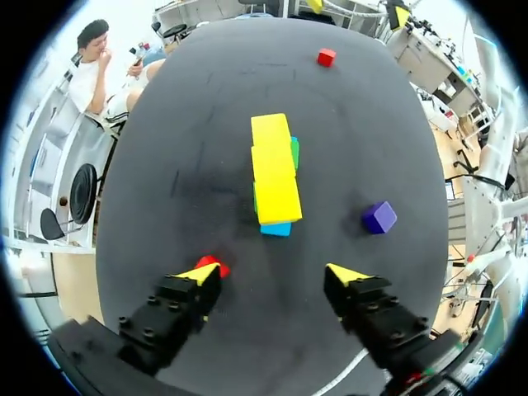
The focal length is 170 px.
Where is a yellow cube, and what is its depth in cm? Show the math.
Location: (277, 194)
Opposite edges: (275, 178), (280, 222)
Size in pixels = √((280 − 275)² + (222 − 178)²) = 44 px
Physical size ≈ 3.2 cm
Depth = focal length × physical size ÷ size in pixels = 170 × 3.2 ÷ 44 = 12.4 cm
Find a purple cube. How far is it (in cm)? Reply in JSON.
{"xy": [380, 218], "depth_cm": 18.2}
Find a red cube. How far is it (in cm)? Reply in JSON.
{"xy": [327, 57], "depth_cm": 25.0}
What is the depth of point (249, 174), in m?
0.223
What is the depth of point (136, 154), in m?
0.228
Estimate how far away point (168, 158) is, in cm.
22.7
